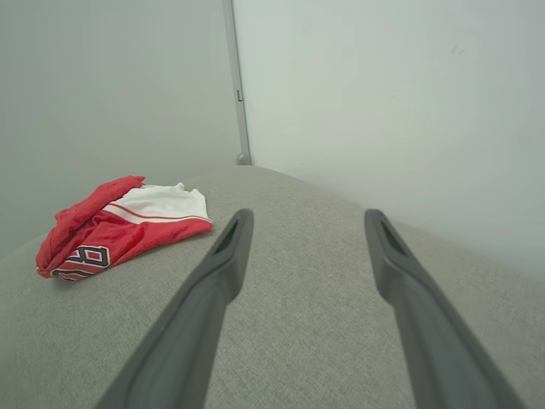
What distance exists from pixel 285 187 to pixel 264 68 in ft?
1.555

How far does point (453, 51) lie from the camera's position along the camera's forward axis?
17.72 inches

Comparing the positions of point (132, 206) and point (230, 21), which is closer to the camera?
point (132, 206)

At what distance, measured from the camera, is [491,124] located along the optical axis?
440 millimetres

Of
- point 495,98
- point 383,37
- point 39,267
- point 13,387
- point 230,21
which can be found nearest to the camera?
point 13,387

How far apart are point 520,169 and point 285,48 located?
628 millimetres

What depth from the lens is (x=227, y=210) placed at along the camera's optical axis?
18.94 inches

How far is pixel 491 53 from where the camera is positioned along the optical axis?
16.07 inches

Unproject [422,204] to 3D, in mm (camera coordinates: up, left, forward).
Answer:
(0, -336, 591)

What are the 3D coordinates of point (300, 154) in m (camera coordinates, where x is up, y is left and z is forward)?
(0.155, -0.087, 0.850)

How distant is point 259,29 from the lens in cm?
80.7

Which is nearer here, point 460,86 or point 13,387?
point 13,387

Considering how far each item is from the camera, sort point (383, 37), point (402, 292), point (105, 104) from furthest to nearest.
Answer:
point (105, 104), point (383, 37), point (402, 292)

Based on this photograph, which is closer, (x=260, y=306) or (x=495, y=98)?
(x=260, y=306)

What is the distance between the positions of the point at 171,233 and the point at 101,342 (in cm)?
15.1

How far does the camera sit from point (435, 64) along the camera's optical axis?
18.88 inches

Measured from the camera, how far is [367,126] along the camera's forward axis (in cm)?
63.5

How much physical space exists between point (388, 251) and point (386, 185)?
0.618 metres

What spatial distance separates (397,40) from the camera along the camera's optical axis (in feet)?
1.703

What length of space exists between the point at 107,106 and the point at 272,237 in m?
0.600

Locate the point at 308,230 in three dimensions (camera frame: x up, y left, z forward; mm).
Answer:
(-39, -55, 418)

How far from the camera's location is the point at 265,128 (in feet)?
3.085

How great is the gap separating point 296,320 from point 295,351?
33 mm
